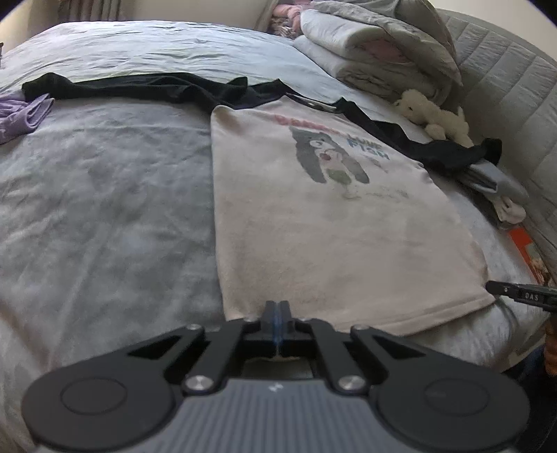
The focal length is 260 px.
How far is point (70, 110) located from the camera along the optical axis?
0.774 ft

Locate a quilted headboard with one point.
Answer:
[505, 70]

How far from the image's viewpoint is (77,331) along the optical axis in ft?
0.37

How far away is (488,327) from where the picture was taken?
214 mm

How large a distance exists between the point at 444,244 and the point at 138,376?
0.34 m

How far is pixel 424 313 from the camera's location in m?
0.20

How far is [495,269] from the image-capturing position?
31.2 centimetres

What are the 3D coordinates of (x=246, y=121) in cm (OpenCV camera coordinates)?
(-3.6, -15.7, 30.4)

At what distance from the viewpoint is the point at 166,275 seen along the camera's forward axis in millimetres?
156

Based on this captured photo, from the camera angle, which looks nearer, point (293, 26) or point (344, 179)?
point (344, 179)

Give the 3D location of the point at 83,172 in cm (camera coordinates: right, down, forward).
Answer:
(-17.3, -6.6, 18.3)

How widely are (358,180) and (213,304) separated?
0.23 m

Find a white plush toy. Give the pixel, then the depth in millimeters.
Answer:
(432, 115), 622 millimeters

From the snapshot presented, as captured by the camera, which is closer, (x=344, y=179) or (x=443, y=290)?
(x=443, y=290)

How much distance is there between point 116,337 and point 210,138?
0.733 feet

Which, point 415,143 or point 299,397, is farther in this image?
point 415,143

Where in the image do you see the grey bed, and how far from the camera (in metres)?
[104,209], 0.169 metres

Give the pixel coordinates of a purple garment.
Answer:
(21, 115)

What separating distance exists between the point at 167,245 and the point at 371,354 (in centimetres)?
14.7

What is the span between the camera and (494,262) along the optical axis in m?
0.32

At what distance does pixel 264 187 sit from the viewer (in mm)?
235

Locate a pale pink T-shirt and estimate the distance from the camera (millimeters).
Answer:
[331, 227], 230 millimeters
